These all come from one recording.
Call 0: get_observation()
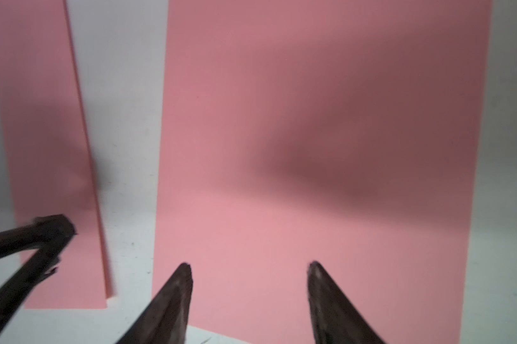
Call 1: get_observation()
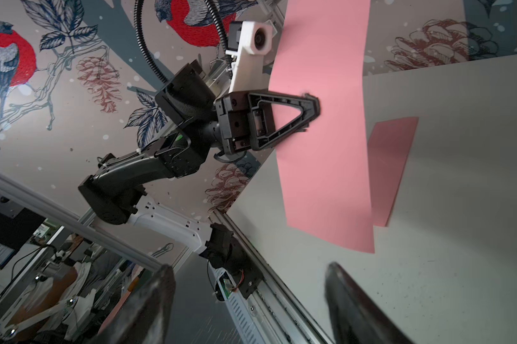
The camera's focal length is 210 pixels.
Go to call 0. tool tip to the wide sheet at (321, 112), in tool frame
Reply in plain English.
The move that takes the tool tip to the wide sheet at (321, 112), in its own frame, is 4.8 centimeters to the right, 4.6 centimeters up and 7.7 centimeters forward.

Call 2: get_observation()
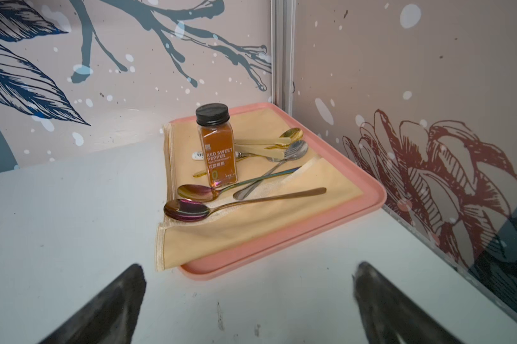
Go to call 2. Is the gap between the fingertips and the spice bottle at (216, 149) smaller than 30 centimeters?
Yes

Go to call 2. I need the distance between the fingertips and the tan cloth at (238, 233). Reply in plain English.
The distance from the fingertips to the tan cloth at (238, 233) is 15.2 centimeters.

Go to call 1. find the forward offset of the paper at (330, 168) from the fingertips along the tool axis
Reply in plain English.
In the gripper's forward direction, the gap from the tips to the paper at (330, 168) measures 12.0 centimeters.

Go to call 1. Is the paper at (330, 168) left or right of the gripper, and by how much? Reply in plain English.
For the fingers to line up with the paper at (330, 168), the hand should shift 8.0 centimeters to the right.

